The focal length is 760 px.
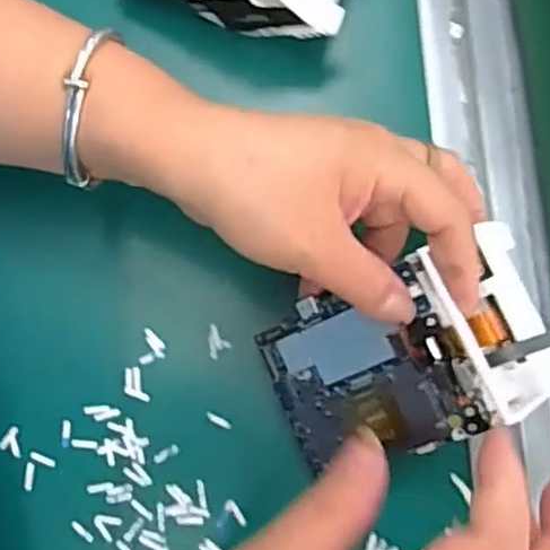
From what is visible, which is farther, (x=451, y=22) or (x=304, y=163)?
(x=451, y=22)

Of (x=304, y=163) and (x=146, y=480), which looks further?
(x=146, y=480)

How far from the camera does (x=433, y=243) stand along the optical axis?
0.959 ft

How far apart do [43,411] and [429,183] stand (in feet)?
0.66

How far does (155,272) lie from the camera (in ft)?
1.21

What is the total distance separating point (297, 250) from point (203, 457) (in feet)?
0.40

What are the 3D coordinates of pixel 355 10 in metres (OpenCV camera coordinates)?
(0.044, -0.144, 0.413)

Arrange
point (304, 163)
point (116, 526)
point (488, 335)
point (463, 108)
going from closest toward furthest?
point (304, 163), point (488, 335), point (116, 526), point (463, 108)

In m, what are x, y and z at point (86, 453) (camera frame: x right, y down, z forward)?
(-0.086, 0.081, 0.347)

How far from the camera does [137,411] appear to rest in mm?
350

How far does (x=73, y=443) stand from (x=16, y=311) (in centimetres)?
6.9

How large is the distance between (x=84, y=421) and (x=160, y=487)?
0.05 metres

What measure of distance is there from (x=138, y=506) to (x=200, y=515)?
28 millimetres

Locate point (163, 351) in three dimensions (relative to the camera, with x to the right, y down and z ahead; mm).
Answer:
(-52, 36, 355)

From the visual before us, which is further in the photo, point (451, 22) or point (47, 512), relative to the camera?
point (451, 22)

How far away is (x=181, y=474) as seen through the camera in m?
0.35

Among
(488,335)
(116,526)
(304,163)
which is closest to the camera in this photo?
(304,163)

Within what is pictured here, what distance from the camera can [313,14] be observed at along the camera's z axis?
348 millimetres

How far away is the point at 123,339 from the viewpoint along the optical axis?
0.36m

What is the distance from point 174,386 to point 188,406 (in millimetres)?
11

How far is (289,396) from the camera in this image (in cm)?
33.7

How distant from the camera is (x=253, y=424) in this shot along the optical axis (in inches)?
13.75

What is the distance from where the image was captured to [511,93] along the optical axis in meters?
0.39
